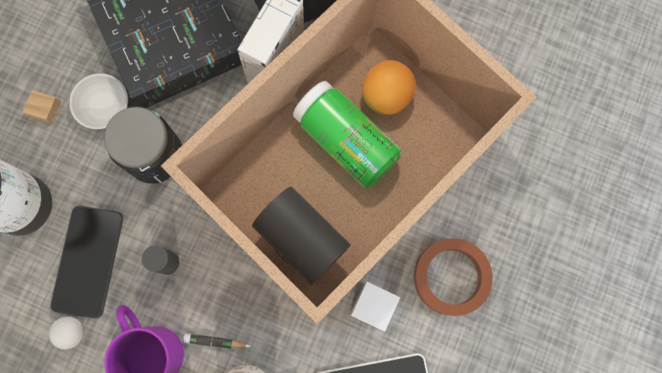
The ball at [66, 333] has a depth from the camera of 87.2 centimetres.
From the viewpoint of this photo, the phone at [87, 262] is 92.2 centimetres away.
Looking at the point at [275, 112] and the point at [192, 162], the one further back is the point at [275, 112].
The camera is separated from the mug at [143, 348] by 90.7 centimetres.
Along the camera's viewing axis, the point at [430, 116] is 97.7 centimetres out.
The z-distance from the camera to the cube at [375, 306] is 88.0 centimetres.
